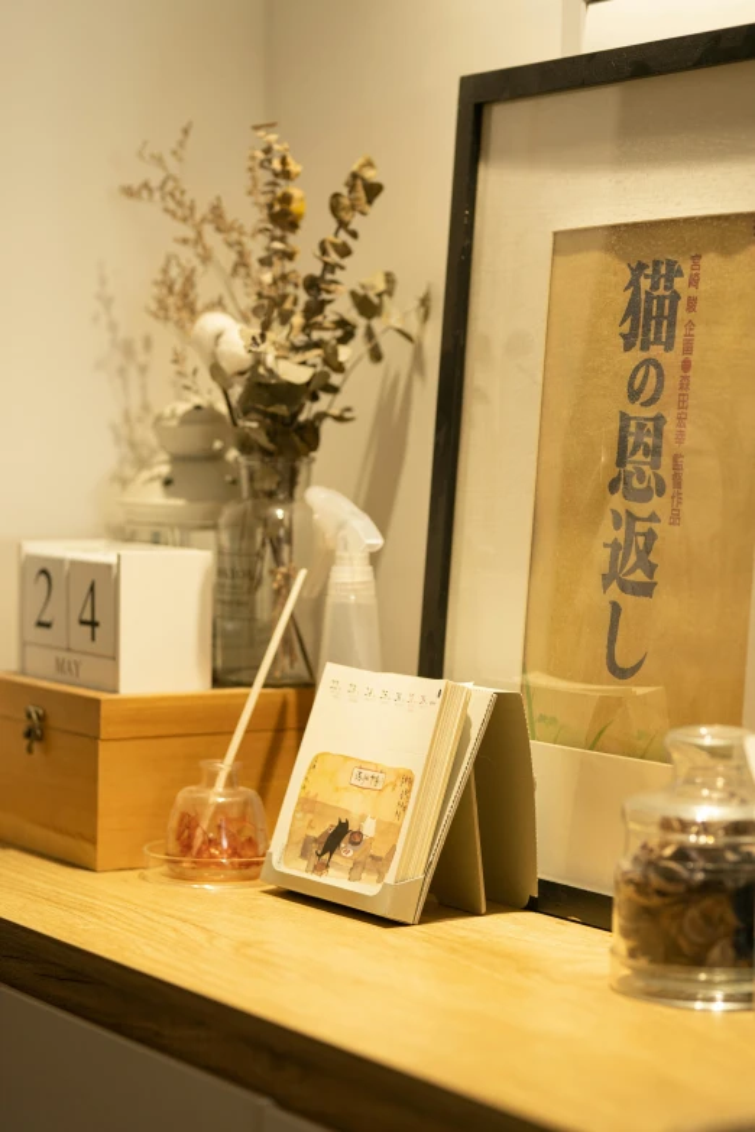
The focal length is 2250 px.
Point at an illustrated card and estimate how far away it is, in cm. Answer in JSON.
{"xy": [357, 777], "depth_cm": 160.5}
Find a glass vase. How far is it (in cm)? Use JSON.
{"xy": [263, 573], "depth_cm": 179.4}
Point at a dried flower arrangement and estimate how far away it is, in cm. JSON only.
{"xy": [269, 297], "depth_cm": 177.9}
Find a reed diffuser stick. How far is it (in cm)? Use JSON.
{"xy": [249, 706], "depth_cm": 171.8}
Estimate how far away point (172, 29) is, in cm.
195.5
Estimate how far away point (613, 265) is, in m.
1.61
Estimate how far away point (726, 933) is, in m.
1.40
